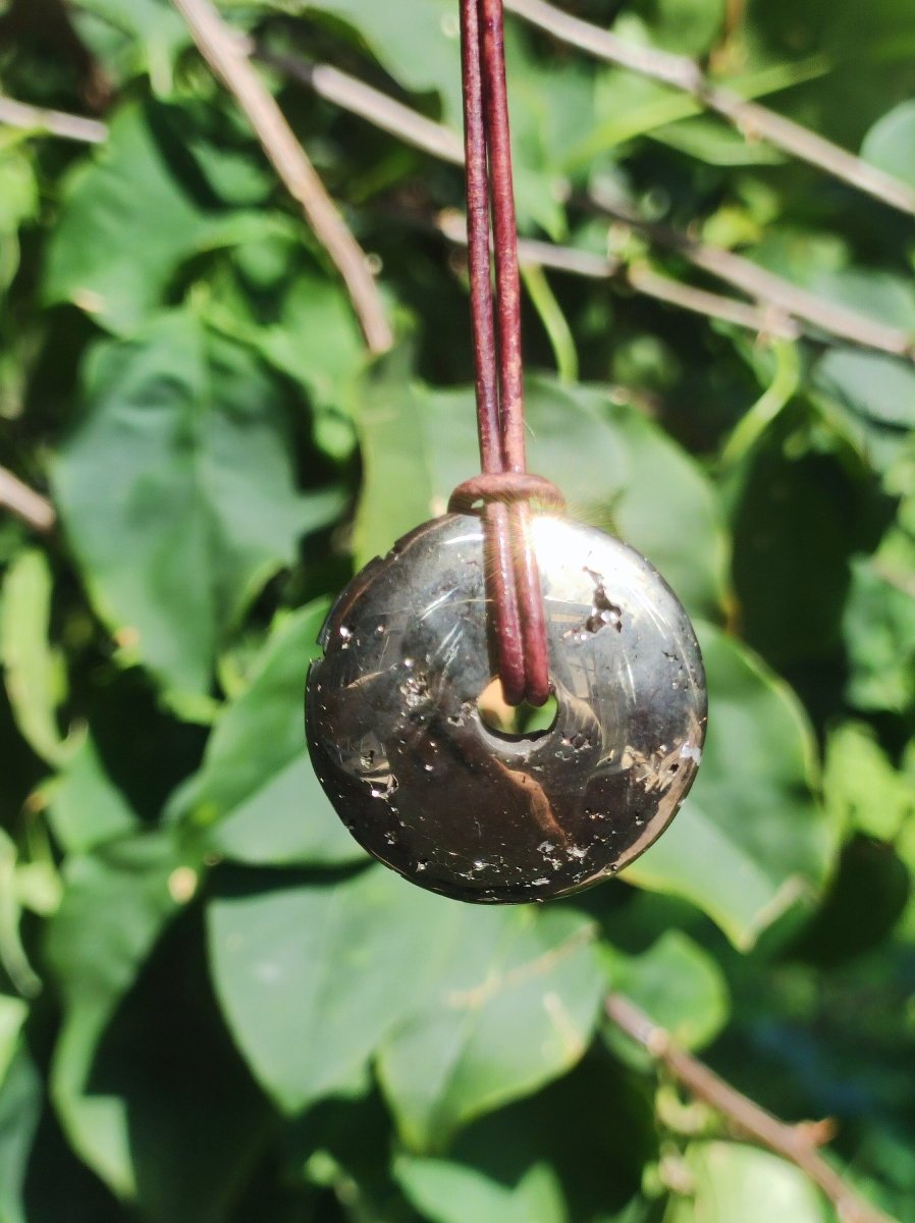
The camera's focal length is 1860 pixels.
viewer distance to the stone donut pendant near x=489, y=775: 139 millimeters.
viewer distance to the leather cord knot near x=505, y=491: 140 millimeters.
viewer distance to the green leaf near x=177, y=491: 221 millimeters.
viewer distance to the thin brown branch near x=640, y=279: 259 millimeters.
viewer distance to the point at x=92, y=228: 227 millimeters.
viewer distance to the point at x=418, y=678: 139 millimeters.
